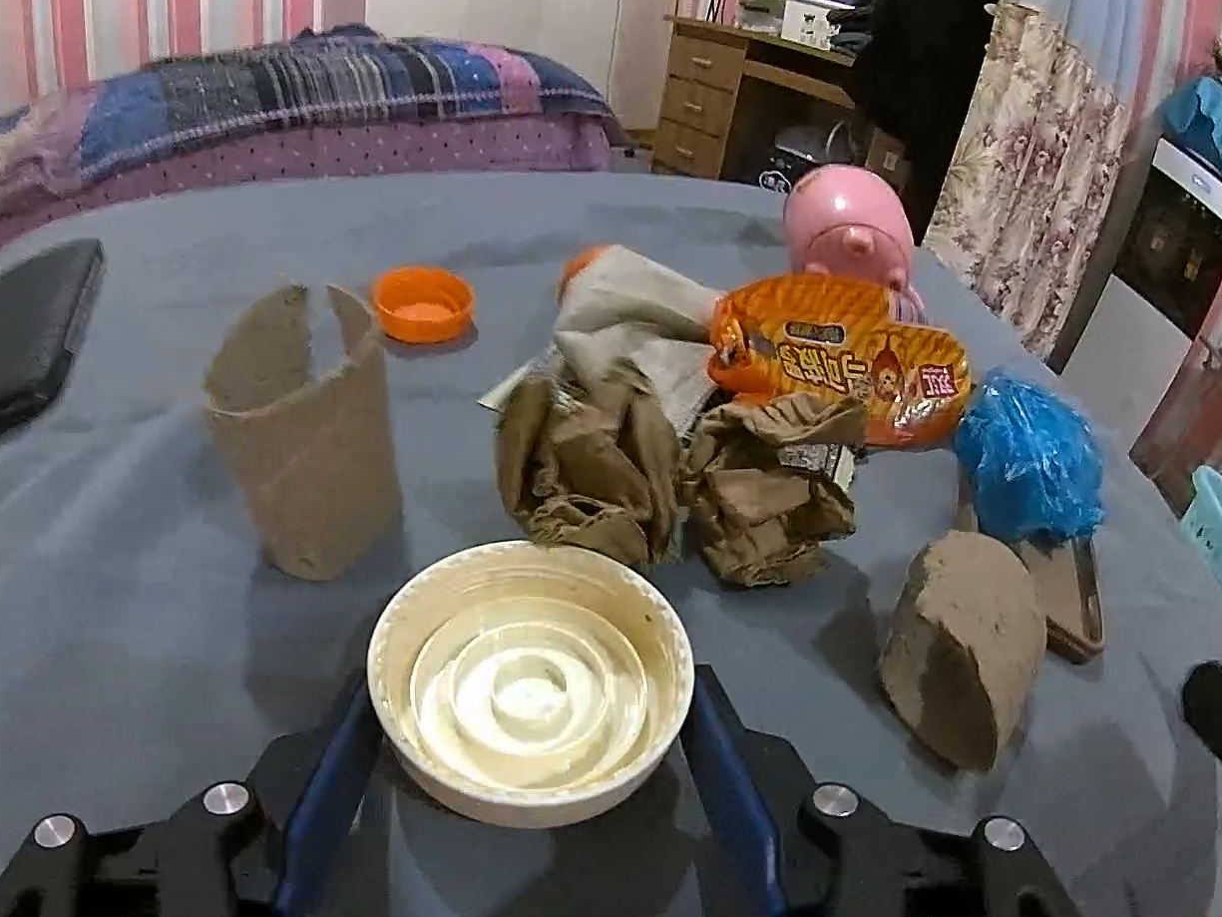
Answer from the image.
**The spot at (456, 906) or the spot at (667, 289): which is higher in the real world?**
the spot at (667, 289)

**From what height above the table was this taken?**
126mm

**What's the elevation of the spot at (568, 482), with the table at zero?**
31mm

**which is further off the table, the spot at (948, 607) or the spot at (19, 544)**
the spot at (948, 607)

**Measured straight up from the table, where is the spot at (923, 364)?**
25mm

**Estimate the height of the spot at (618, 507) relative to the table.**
30mm

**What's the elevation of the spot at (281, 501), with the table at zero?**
25mm

